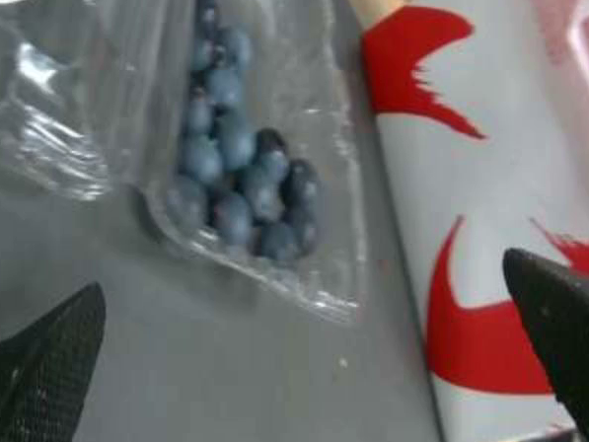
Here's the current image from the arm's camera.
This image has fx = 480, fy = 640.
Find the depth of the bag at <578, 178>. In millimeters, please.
327 mm.
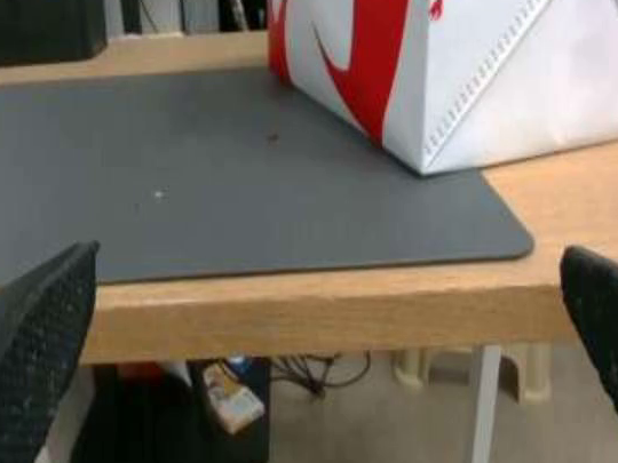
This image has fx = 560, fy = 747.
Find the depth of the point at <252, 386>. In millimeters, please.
1320 mm.
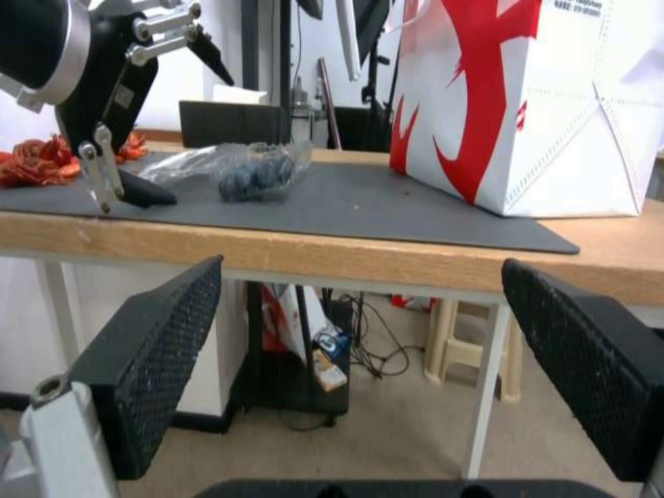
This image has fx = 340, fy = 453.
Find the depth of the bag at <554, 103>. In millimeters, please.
328 mm.
